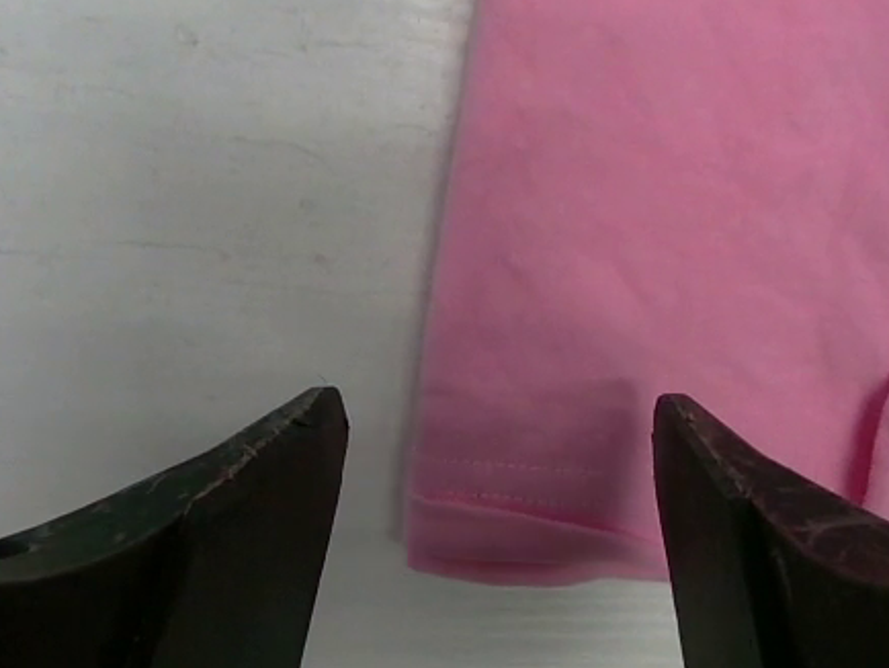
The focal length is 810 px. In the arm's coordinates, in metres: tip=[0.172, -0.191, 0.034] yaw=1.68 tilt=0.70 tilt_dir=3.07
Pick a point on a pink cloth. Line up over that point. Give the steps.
Pink cloth: pixel (765, 35)
Spot straight below the gripper: (487, 388)
Gap right in the image: about 0.054 m
Gap up in the image: about 0.070 m
Image right, in the arm's axes = (cos(yaw), sin(yaw)) = (cos(1.68), sin(1.68)) = (-0.109, 0.994)
Image up, in the arm's axes = (-sin(yaw), cos(yaw)) = (-0.994, -0.109)
Move = gap right * image right + gap up * image up = 0.054 * (-0.109, 0.994) + 0.070 * (-0.994, -0.109) = (-0.075, 0.046) m
New position = tip + move = (0.172, -0.191) + (-0.075, 0.046) = (0.097, -0.145) m
Length of the move = sqrt((-0.075)^2 + 0.046^2) = 0.088 m
Lined up before moving (within 0.02 m)? 0.088 >= 0.02, so no
